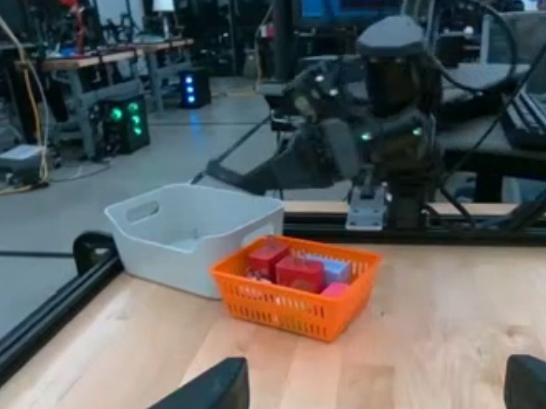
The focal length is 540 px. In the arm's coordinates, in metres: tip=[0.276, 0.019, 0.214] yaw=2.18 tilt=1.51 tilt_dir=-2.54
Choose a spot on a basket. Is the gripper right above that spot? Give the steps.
Basket: pixel (278, 307)
Going straight down, the gripper lands: below the picture
Offset right in the picture ≈ -0.059 m
Offset up in the picture ≈ 0.382 m
Picture right, in the arm's axes = (cos(yaw), sin(yaw)) = (cos(2.18), sin(2.18)) = (-0.572, 0.820)
Picture up, in the arm's axes = (-sin(yaw), cos(yaw)) = (-0.820, -0.572)
Move = offset right · picture right + offset up · picture up = -0.059 · (-0.572, 0.820) + 0.382 · (-0.820, -0.572) = (-0.279, -0.267) m
Goal = tip + move = (0.276, 0.019) + (-0.279, -0.267) = (-0.003, -0.248) m
Distance to move = √((-0.279)² + (-0.267)²) = 0.386 m
Lined up (within 0.02 m)? 0.386 ≥ 0.02, so no
